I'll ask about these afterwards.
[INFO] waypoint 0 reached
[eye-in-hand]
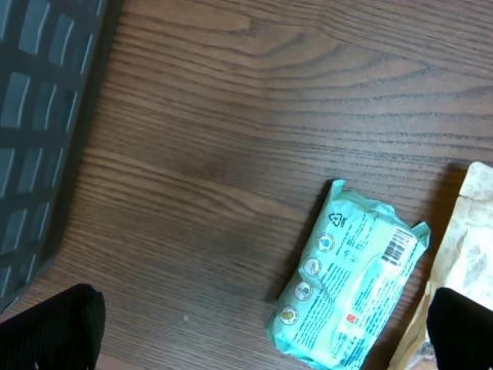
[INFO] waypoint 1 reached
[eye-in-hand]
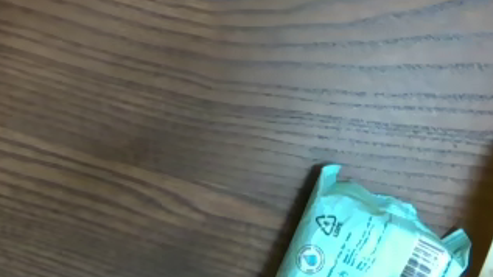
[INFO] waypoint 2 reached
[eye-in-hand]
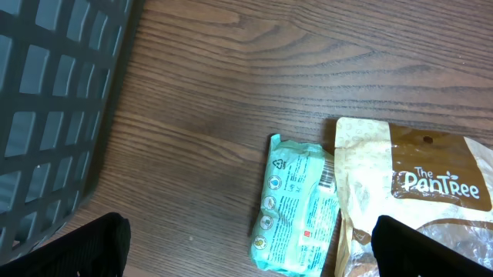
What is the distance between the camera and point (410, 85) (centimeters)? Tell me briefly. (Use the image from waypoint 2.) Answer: Point (410, 85) sits about 23.5 cm away.
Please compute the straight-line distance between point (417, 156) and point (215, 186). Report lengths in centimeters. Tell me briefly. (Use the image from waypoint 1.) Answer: It comes to 9.9 cm.
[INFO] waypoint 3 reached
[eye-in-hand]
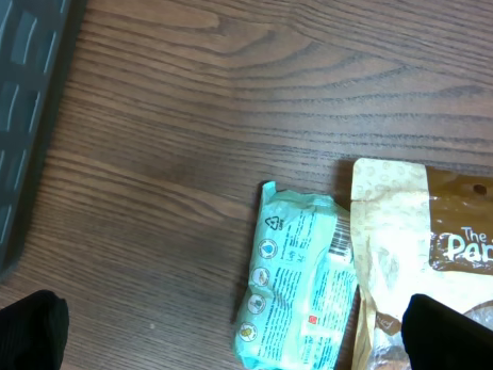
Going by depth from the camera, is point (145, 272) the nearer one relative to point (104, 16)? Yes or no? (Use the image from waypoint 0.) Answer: No.
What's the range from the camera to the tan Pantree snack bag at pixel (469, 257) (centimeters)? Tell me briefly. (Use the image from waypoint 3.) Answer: I'd say 19.6 cm.
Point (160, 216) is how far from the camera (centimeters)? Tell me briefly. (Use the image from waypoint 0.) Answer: I'd say 26.1 cm.
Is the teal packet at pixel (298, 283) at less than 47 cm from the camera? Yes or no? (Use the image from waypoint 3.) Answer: Yes.
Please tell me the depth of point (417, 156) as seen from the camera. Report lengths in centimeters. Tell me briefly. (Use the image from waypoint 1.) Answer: 24.9 cm from the camera.
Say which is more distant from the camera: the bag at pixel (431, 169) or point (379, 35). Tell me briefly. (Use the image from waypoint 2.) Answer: That's point (379, 35).
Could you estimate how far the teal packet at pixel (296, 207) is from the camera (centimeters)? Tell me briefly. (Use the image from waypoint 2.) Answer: Around 22.6 cm.
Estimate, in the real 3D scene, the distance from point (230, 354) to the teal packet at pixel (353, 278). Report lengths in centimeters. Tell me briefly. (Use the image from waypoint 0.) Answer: The distance is about 11.8 cm.
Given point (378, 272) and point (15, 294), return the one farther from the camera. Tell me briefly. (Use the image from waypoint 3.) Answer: Point (15, 294), I'd say.
